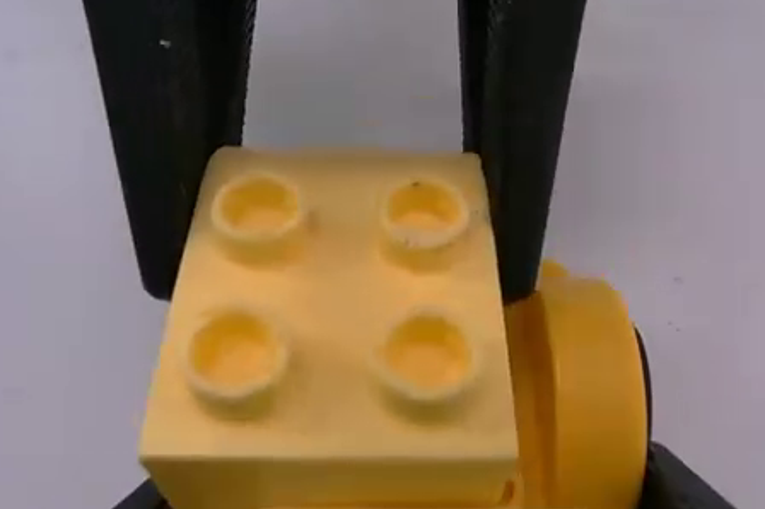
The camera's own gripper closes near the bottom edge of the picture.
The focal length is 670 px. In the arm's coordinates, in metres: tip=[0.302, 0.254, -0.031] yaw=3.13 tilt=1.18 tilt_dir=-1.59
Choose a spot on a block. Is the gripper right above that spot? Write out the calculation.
Block: at (332, 373)
Spot straight below the gripper: (416, 489)
Offset right in the image ≈ -0.008 m
Offset up in the image ≈ -0.004 m
Image right, in the arm's axes = (cos(yaw), sin(yaw)) = (cos(3.13), sin(3.13)) = (-1.000, 0.012)
Image up, in the arm's axes = (-sin(yaw), cos(yaw)) = (-0.012, -1.000)
Move = offset right × image right + offset up × image up = -0.008 × (-1.000, 0.012) + (-0.004) × (-0.012, -1.000) = (0.008, 0.004) m
Target = tip + move = (0.302, 0.254) + (0.008, 0.004) = (0.310, 0.258) m
Distance to move = √(0.008² + 0.004²) = 0.009 m
Lined up (within 0.02 m)? 0.009 < 0.02, so yes
